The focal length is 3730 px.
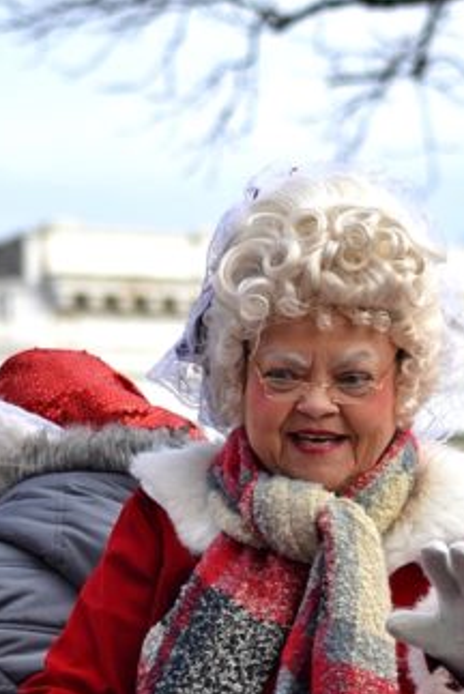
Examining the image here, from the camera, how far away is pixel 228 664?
16.2 feet

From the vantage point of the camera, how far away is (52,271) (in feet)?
180

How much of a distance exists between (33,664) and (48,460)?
1.80 feet

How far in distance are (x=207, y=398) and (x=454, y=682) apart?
73 centimetres

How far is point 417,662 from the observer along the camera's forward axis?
4.87 m

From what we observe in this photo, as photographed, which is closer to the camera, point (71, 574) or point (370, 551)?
point (370, 551)

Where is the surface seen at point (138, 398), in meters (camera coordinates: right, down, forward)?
(-0.16, 0.09, 6.45)

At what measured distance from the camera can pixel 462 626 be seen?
468cm

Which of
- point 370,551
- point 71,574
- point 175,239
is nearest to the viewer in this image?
point 370,551

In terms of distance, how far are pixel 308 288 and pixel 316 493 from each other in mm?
279

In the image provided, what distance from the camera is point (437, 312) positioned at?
5201 millimetres

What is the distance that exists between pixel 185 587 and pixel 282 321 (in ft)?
1.30

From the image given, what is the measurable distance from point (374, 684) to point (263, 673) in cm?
22

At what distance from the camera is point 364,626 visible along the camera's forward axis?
4.82 m

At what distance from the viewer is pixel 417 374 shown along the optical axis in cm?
521

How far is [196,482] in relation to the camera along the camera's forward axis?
5.24 meters

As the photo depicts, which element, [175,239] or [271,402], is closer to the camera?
[271,402]

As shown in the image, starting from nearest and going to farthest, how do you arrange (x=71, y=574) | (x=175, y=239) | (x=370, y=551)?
1. (x=370, y=551)
2. (x=71, y=574)
3. (x=175, y=239)

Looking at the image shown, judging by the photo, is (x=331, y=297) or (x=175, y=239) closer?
(x=331, y=297)

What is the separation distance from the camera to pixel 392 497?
508cm

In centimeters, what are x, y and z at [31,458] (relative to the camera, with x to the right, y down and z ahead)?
(-33, 19, 622)

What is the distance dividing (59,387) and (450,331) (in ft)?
4.18

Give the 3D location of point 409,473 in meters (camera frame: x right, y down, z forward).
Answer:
(0.24, 0.18, 5.15)
